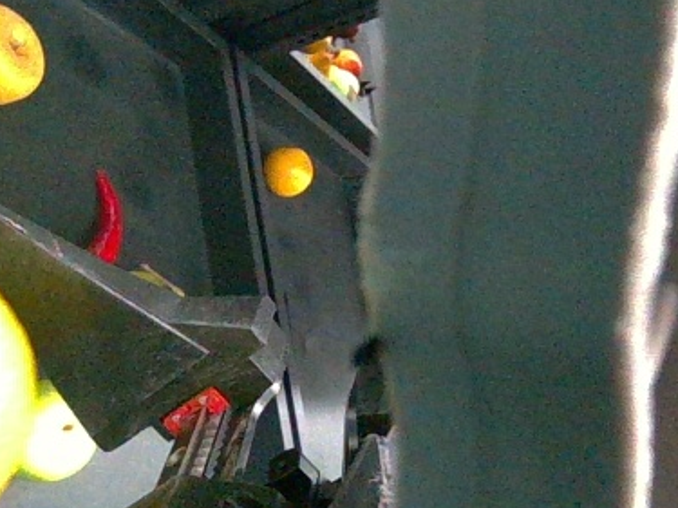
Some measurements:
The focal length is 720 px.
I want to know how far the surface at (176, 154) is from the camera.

That's 35.2 inches.

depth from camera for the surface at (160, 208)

Its depth is about 32.6 inches.

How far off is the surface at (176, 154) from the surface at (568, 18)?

About 34.6 inches apart.

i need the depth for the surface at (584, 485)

That's 2.1 inches.

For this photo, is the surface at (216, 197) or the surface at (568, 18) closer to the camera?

The surface at (568, 18) is nearer the lens.

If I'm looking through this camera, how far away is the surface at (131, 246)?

29.9 inches.

